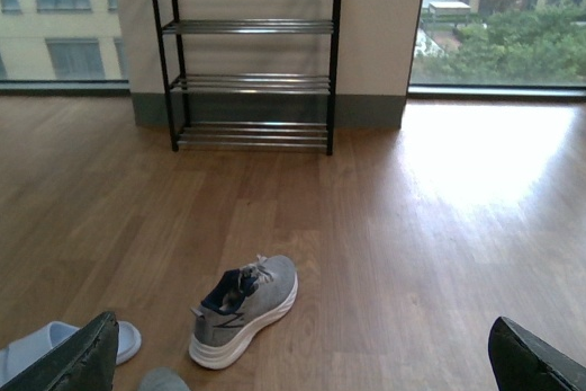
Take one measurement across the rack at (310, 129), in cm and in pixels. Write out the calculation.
Real size: about 56.0 cm
Edges: (160, 52), (337, 52)
Size in the image = 337 - 160 = 177 px
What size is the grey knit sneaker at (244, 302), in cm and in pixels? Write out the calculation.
Real size: about 23.5 cm
Edges: (190, 353), (290, 260)
Size in the image = sqrt((290 - 190)^2 + (353 - 260)^2) = 137 px
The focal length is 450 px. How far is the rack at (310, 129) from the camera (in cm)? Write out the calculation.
Depth = focal length * real size / size in the image = 450 * 56.0 / 177 = 142.4 cm
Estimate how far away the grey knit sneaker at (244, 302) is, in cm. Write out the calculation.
Depth = focal length * real size / size in the image = 450 * 23.5 / 137 = 77.2 cm
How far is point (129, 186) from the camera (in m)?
1.20
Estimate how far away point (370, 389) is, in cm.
66.6
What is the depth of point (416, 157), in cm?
134.2
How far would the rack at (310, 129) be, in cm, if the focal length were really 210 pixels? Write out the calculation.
Depth = focal length * real size / size in the image = 210 * 56.0 / 177 = 66.4 cm
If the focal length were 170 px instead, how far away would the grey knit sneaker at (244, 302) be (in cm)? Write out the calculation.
Depth = focal length * real size / size in the image = 170 * 23.5 / 137 = 29.2 cm
